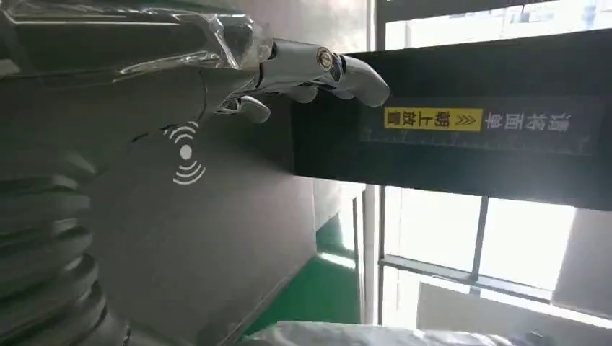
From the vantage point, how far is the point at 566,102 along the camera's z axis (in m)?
0.261

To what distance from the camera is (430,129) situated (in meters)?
0.316

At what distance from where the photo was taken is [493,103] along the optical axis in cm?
28.5

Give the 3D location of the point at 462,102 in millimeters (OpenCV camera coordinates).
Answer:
(146, -70, 297)

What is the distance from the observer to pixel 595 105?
0.829 ft

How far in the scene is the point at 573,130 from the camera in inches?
10.34

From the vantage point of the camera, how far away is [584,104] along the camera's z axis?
256 mm

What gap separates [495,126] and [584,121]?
0.065m

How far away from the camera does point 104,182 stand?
0.646 ft

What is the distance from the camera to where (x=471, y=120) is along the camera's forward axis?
297 mm

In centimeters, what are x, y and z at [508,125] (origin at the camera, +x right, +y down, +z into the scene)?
(18.2, -4.6, 28.4)

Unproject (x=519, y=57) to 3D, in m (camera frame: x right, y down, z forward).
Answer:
(0.182, -0.103, 0.268)

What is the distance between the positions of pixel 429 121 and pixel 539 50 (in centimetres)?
10.5

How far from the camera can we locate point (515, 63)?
270mm
